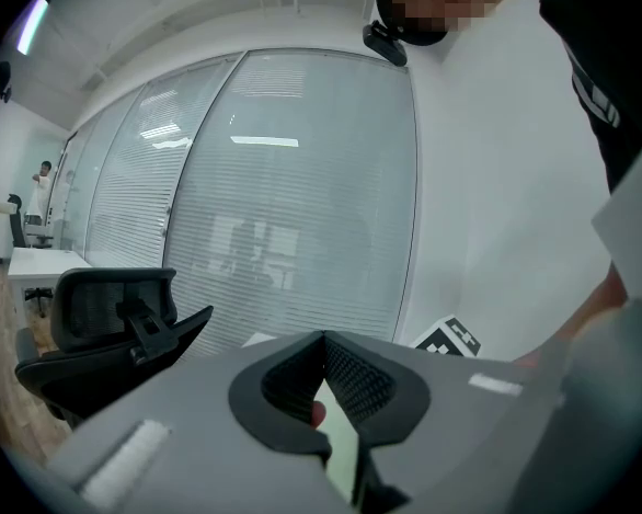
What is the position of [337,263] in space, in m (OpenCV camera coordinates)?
(0.064, 0.025, 0.618)

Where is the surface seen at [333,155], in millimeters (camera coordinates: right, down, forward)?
(51, -421, 613)

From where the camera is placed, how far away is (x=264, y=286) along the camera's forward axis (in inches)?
24.28

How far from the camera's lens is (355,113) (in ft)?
2.010

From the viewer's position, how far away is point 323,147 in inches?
24.11

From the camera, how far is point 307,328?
0.619 meters

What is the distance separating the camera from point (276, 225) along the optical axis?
0.615 metres

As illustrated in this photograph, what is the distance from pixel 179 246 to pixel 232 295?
13.48 inches

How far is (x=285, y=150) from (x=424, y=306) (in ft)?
2.840

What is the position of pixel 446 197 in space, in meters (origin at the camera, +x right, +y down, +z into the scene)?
(0.557, -0.260, 0.601)

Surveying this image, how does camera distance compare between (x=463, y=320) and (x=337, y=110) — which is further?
(x=337, y=110)

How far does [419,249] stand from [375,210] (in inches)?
9.25

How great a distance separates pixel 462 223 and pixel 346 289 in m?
0.609

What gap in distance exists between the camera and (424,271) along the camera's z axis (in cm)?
59.7

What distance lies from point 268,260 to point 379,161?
611 mm

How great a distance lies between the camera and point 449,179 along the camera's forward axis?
1.974 feet

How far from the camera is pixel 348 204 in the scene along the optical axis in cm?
61.6

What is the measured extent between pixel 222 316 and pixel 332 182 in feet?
2.317

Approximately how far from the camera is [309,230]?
61.6 centimetres
